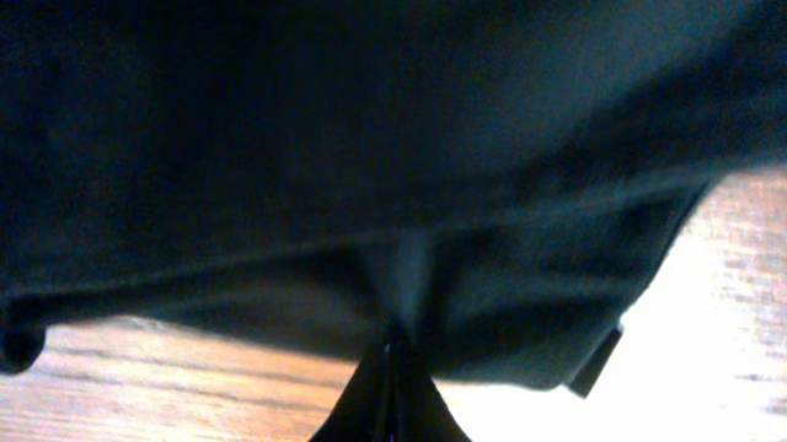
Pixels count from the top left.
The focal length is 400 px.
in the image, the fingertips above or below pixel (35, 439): Above
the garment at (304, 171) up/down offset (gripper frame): Up by 4.5 cm
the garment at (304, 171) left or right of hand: Left
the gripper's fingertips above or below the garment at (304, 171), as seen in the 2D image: Below
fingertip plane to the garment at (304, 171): 1.1 cm
